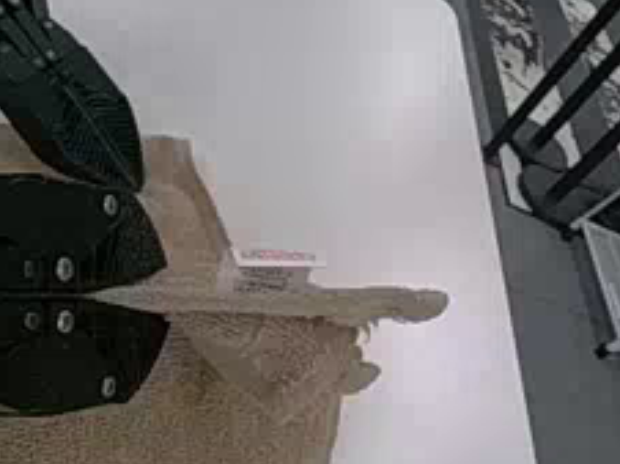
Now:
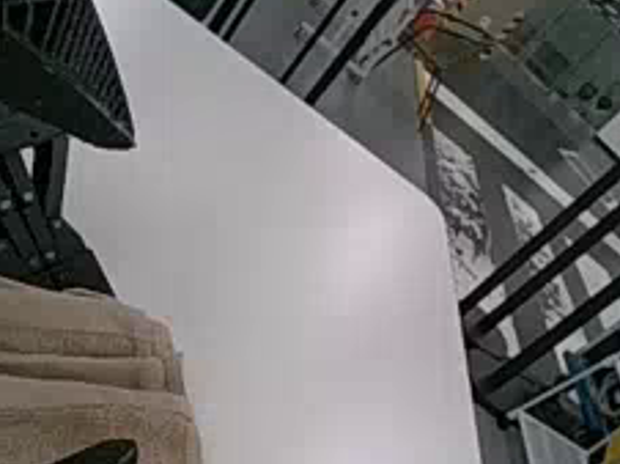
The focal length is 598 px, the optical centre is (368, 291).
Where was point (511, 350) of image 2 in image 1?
[571, 159]
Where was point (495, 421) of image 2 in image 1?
[557, 234]
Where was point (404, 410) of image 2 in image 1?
[415, 204]
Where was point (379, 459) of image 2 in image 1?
[390, 249]
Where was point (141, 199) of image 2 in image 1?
[123, 36]
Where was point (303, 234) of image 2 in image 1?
[297, 50]
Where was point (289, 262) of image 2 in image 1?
[284, 79]
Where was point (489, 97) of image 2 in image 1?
out of view
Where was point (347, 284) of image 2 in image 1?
[347, 93]
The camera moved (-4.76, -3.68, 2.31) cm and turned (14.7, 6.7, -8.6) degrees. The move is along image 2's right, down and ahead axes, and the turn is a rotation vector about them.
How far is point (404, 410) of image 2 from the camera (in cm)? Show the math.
Same point in image 1: (415, 204)
Lens distortion: small
With the camera's turn undone = (415, 204) rotated by (-14.7, -6.7, 8.6) degrees = (346, 361)
Parallax in x = 346 - 404 = -58 px
Pixels from centre = 346 - 368 = -22 px
Depth = (focal length × move right - pixels from centre × move ahead) / parallax = (598 × (-4.76) - (-22) × 2.31) / (-58) = (-2846.48 - (-50.82)) / (-58) = -2795.66 / (-58) = 48.2 cm
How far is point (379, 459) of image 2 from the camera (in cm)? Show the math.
Same point in image 1: (390, 249)
Lens distortion: small
With the camera's turn undone = (390, 249) rotated by (-14.7, -6.7, 8.6) degrees = (314, 402)
Parallax in x = 314 - 379 = -65 px
Pixels from centre = 314 - 368 = -54 px
Depth = (focal length × move right - pixels from centre × move ahead) / parallax = (598 × (-4.76) - (-54) × 2.31) / (-65) = (-2846.48 - (-124.74)) / (-65) = -2721.74 / (-65) = 41.9 cm
